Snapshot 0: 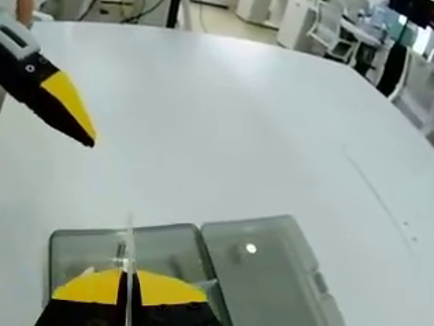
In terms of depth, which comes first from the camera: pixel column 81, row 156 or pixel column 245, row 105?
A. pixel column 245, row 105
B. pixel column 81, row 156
B
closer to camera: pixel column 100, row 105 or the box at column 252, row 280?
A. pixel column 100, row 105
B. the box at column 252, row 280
B
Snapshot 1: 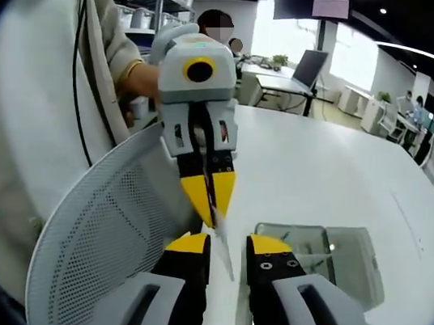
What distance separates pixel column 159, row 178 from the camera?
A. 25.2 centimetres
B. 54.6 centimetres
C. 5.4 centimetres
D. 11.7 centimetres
A
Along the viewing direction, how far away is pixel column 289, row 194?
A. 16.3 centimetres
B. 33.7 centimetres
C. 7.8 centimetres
B
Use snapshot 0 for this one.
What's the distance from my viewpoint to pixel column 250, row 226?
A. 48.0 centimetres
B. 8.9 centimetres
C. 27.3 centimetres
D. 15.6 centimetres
C
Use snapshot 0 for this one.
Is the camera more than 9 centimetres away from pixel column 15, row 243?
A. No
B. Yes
B
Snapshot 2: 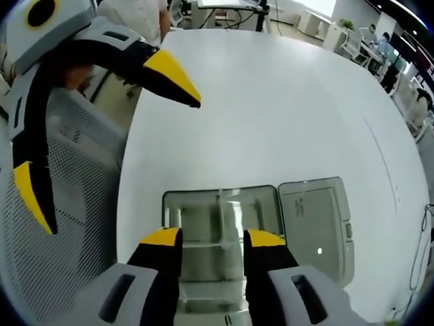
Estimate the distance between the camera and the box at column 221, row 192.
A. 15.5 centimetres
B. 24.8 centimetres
A
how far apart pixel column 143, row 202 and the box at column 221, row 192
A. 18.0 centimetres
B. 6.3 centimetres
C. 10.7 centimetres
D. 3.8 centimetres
C
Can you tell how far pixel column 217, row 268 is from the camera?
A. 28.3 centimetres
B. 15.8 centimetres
B
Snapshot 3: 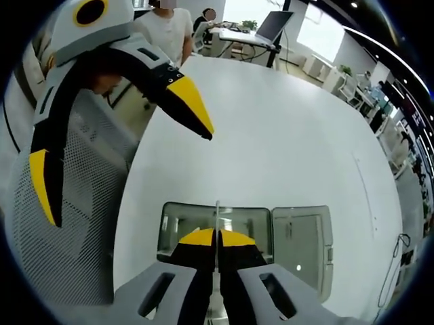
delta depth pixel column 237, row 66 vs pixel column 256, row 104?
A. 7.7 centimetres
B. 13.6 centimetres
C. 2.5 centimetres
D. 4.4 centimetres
B
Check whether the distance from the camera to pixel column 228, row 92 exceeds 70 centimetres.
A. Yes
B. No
B
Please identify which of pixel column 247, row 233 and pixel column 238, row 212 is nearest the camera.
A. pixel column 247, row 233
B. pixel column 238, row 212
B
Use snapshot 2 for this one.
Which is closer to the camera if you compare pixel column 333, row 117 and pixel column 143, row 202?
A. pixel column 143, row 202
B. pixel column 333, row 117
A
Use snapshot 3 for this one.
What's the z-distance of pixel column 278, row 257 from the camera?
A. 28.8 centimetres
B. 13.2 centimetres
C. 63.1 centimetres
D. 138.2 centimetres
B
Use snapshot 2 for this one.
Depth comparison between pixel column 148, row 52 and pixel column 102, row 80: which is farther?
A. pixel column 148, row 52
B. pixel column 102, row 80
B
